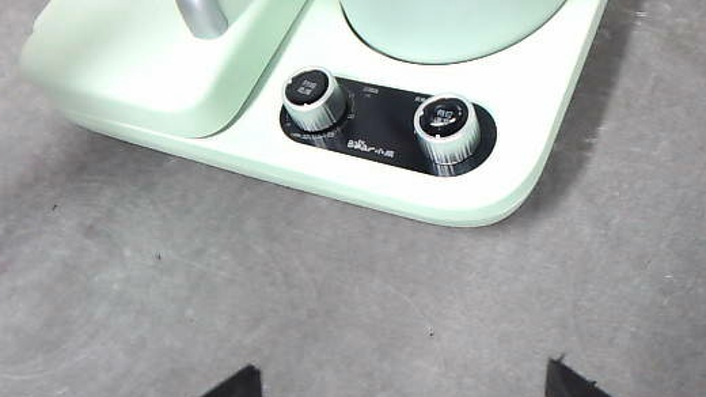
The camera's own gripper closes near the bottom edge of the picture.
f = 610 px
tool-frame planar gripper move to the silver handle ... 117 mm to the left / 67 mm up.
